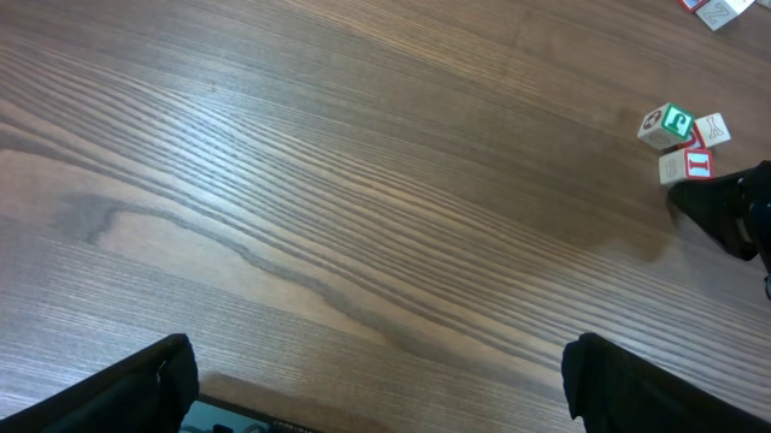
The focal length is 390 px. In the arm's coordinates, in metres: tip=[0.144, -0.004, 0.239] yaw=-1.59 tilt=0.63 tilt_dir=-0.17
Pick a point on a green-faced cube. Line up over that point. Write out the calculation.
Green-faced cube: at (667, 122)
Where the gripper would land: (354, 304)
Gap right in the image ≈ 0.291 m
Gap up in the image ≈ 0.172 m
Image right, in the arm's axes = (cos(yaw), sin(yaw)) = (cos(-1.59), sin(-1.59)) = (-0.019, -1.000)
Image up, in the arm's axes = (-sin(yaw), cos(yaw)) = (1.000, -0.019)
Move = gap right × image right + gap up × image up = 0.291 × (-0.019, -1.000) + 0.172 × (1.000, -0.019) = (0.166, -0.294) m
Goal = tip + move = (0.144, -0.004) + (0.166, -0.294) = (0.310, -0.298) m
Distance to move = √(0.166² + (-0.294)²) = 0.338 m
Lined up to begin with (within 0.02 m)? 0.338 ≥ 0.02, so no
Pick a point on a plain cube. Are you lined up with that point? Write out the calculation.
Plain cube: at (683, 164)
Where the gripper would land: (354, 304)
Gap right in the image ≈ 0.304 m
Gap up in the image ≈ 0.131 m
Image right, in the arm's axes = (cos(yaw), sin(yaw)) = (cos(-1.59), sin(-1.59)) = (-0.019, -1.000)
Image up, in the arm's axes = (-sin(yaw), cos(yaw)) = (1.000, -0.019)
Move = gap right × image right + gap up × image up = 0.304 × (-0.019, -1.000) + 0.131 × (1.000, -0.019) = (0.125, -0.306) m
Goal = tip + move = (0.144, -0.004) + (0.125, -0.306) = (0.269, -0.310) m
Distance to move = √(0.125² + (-0.306)²) = 0.331 m
Lined up (within 0.02 m)? 0.331 ≥ 0.02, so no
